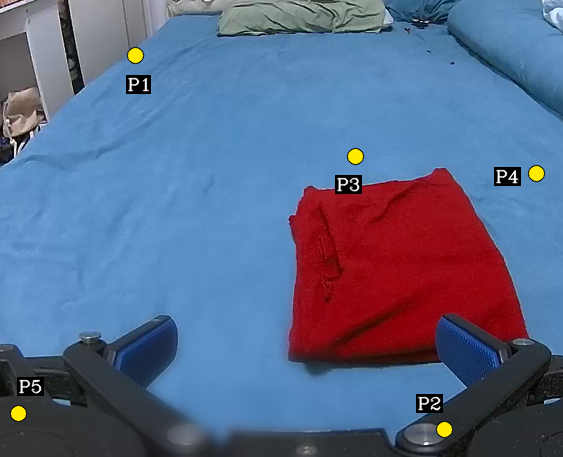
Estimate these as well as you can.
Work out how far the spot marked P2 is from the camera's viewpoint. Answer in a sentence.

Measured from the camera, the spot marked P2 is 60 mm away.

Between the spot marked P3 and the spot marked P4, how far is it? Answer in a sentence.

In the real scene, the spot marked P4 and the spot marked P3 are separated by 311 mm, point to point.

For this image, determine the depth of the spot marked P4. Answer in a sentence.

The camera is separated from the spot marked P4 by 566 mm.

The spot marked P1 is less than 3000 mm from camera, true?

yep

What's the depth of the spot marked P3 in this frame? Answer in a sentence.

The image puts the spot marked P3 at a depth of 623 mm.

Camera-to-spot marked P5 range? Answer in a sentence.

Along the camera's viewing axis, the spot marked P5 is 58 mm out.

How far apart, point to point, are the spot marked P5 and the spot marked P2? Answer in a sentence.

The actual distance between the spot marked P5 and the spot marked P2 is close to 79 mm.

